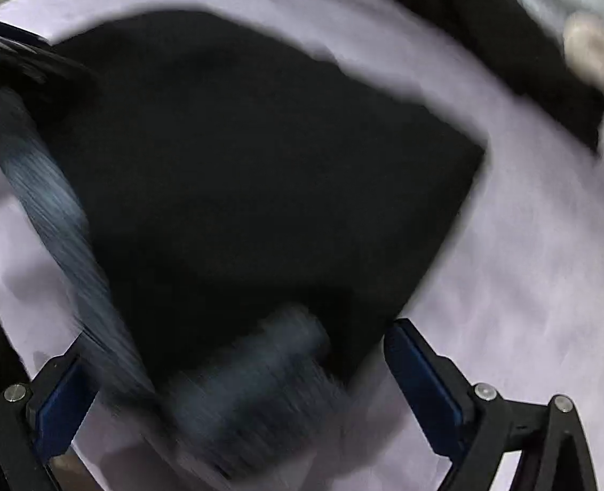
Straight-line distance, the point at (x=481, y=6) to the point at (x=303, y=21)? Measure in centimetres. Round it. Looks like 28 centimetres.
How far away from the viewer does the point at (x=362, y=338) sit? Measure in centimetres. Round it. Roughly 12 centimetres.
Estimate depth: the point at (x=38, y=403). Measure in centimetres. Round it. The point at (x=38, y=403) sits about 5 centimetres away.
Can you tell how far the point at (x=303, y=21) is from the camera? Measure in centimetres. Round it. Around 33 centimetres.
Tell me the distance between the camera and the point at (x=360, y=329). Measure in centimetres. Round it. The depth is 13 centimetres.
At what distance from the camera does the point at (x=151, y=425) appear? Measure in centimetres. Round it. 10 centimetres.
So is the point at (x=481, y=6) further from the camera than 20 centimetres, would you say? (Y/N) Y
